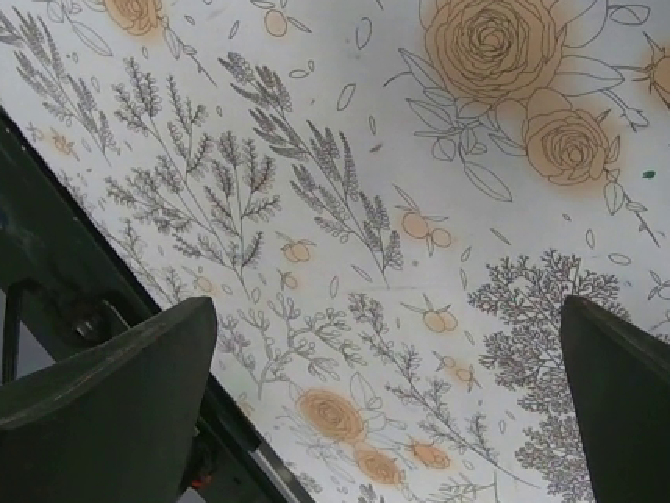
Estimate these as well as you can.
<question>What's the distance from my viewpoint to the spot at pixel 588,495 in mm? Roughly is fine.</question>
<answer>~279 mm</answer>
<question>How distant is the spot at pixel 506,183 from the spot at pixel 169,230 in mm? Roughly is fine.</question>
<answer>~172 mm</answer>
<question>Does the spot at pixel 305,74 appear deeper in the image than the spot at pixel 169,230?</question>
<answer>no</answer>
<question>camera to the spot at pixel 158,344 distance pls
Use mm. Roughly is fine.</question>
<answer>~116 mm</answer>
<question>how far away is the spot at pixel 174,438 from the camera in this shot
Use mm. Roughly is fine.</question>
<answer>~125 mm</answer>
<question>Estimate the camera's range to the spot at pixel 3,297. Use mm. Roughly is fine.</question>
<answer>~430 mm</answer>
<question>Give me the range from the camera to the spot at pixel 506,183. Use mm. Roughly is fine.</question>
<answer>~208 mm</answer>
